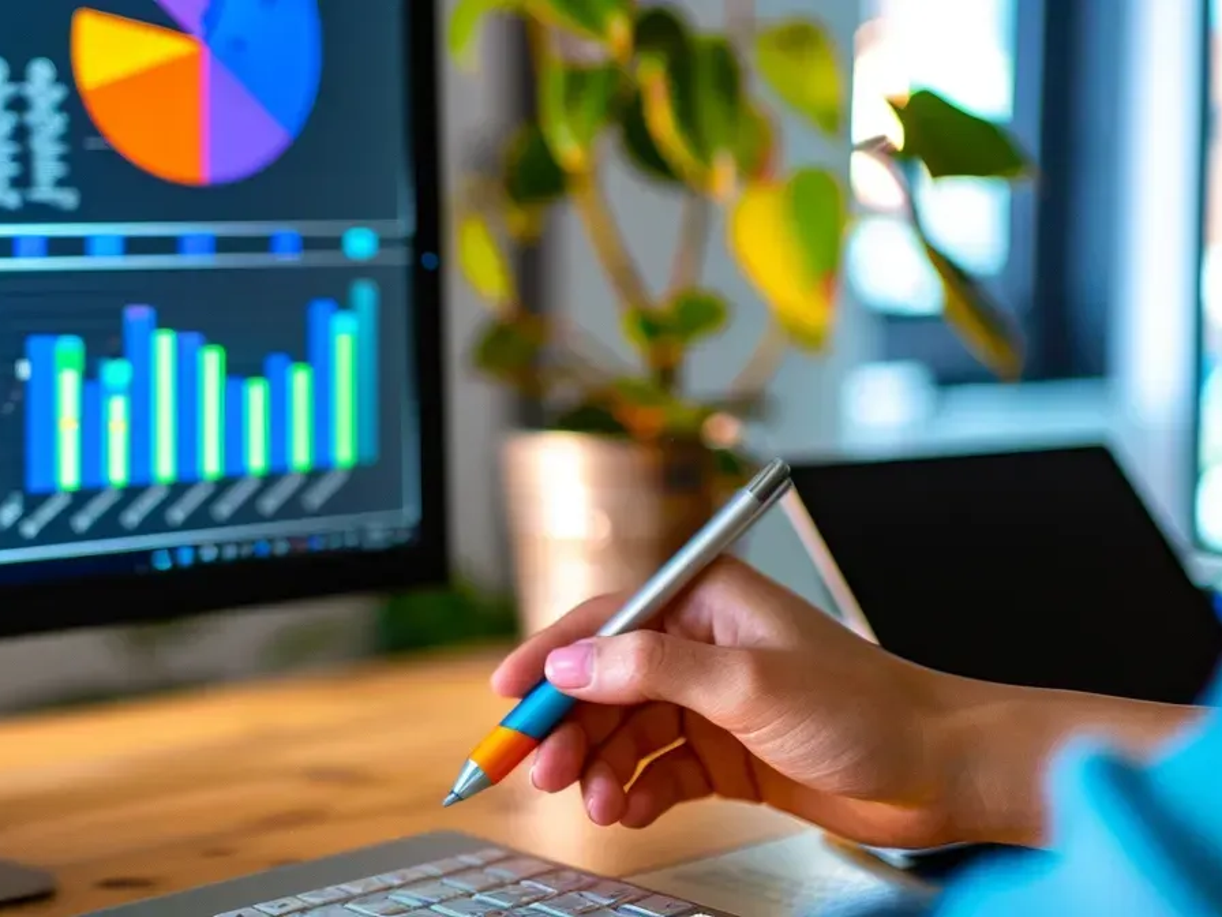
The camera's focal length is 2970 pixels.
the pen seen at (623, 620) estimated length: 16.5 cm
